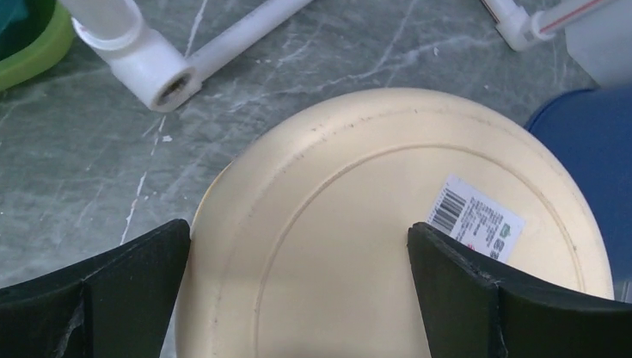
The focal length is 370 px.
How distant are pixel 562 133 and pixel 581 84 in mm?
126

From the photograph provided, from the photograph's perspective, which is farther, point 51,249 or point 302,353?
point 51,249

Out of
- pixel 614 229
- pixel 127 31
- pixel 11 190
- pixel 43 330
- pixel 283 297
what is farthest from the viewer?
pixel 614 229

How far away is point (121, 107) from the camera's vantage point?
0.357 metres

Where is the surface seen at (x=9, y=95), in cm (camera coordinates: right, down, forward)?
(-28.0, -7.6, 33.6)

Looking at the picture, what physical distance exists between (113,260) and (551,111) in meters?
0.498

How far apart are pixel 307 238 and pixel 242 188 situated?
0.030 m

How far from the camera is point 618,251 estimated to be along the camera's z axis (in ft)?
1.199

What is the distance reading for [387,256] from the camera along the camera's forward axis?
14.5cm

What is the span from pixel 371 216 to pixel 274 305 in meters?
0.049

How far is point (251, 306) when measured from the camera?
0.131 metres

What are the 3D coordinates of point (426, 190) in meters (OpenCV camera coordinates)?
(0.044, 0.005, 0.149)

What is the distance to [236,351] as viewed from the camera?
0.129 metres

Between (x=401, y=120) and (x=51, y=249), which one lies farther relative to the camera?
(x=51, y=249)

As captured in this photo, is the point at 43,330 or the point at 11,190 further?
the point at 11,190

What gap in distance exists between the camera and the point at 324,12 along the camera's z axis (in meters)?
0.410

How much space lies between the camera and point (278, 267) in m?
0.134

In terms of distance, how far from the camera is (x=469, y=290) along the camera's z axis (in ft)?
0.300

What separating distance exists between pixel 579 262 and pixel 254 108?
307 mm

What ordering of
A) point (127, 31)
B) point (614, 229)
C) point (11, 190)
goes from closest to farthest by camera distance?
point (127, 31) → point (11, 190) → point (614, 229)

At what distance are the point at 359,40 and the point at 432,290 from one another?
0.355m

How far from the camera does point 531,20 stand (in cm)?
41.9

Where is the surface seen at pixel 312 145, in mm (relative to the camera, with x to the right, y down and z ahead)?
(-1, -13, 139)
